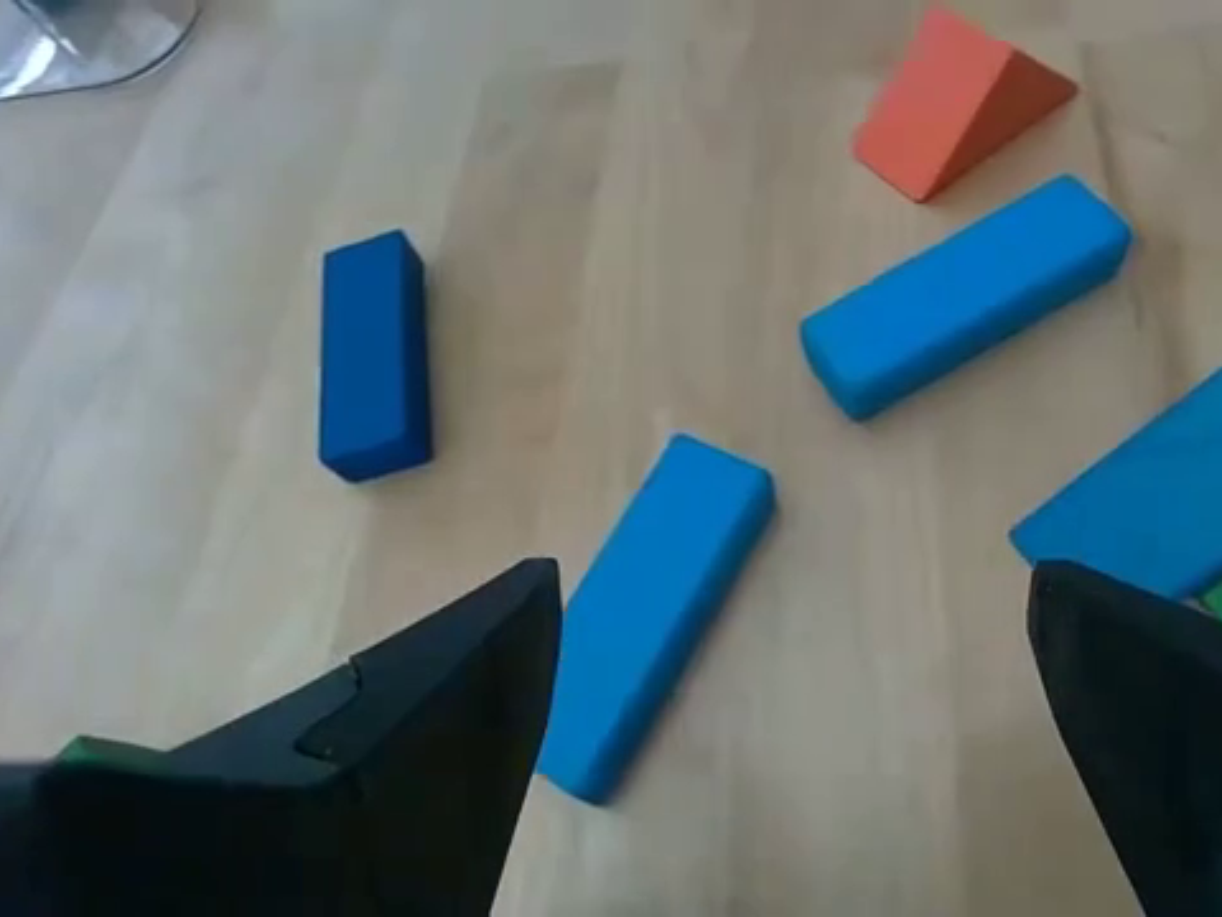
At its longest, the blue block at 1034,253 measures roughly 7.7 centimeters.
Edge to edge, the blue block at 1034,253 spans 2.7 centimeters.
